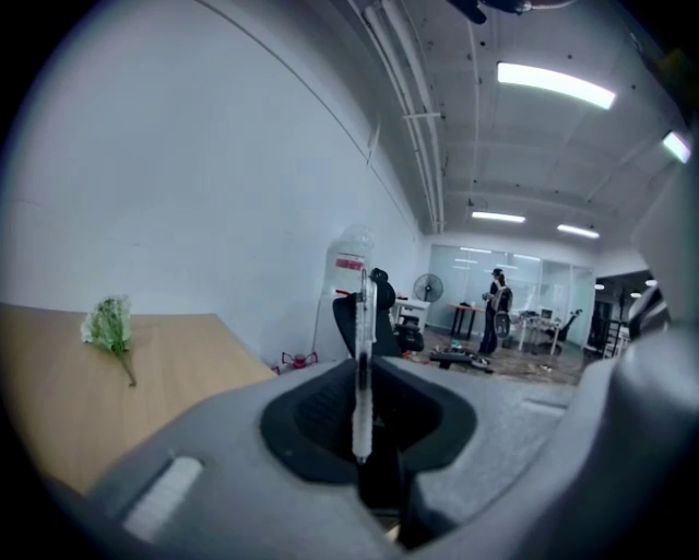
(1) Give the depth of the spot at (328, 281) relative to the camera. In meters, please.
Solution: around 1.15 metres
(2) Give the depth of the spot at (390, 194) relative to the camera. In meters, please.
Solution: around 1.97 metres
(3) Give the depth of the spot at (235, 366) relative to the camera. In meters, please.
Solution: around 0.30 metres
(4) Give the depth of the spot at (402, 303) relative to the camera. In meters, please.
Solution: around 2.38 metres
